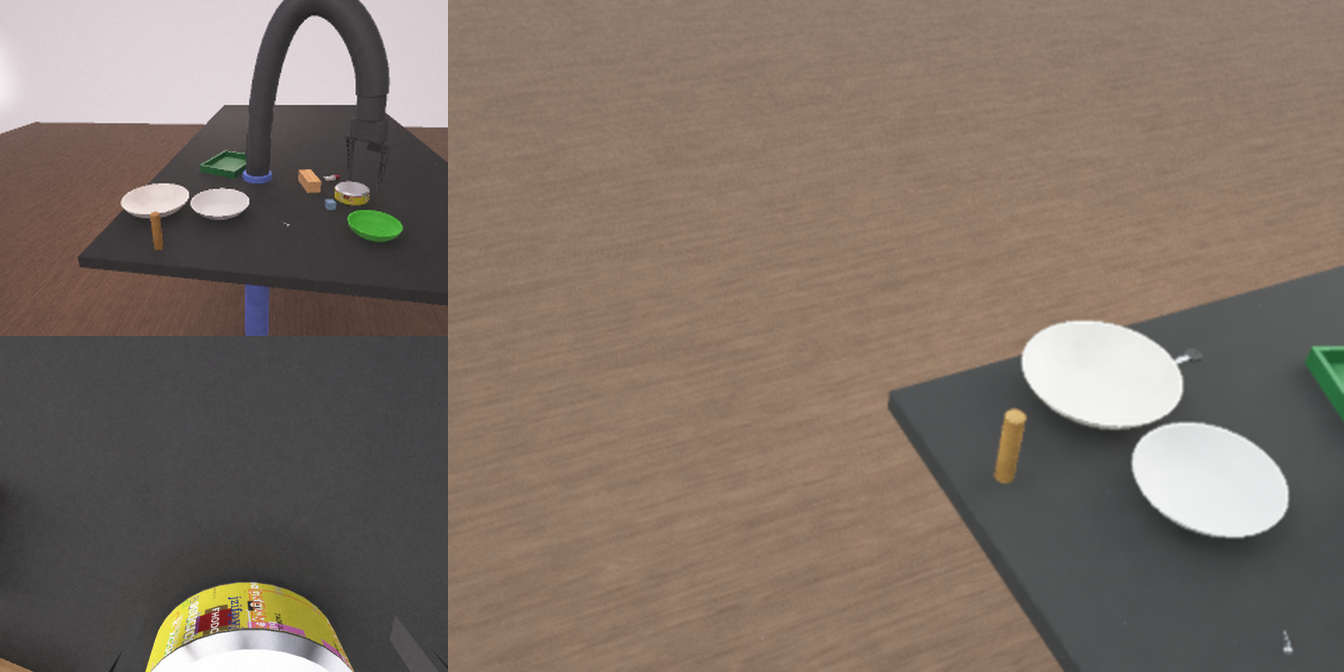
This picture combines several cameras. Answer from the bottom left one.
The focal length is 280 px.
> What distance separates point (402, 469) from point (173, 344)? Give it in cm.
9.3 cm
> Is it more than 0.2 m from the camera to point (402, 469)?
No
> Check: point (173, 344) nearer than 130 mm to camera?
Yes
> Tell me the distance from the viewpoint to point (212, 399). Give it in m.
0.098 m
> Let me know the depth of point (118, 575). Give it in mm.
121 mm
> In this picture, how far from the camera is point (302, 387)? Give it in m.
0.096 m
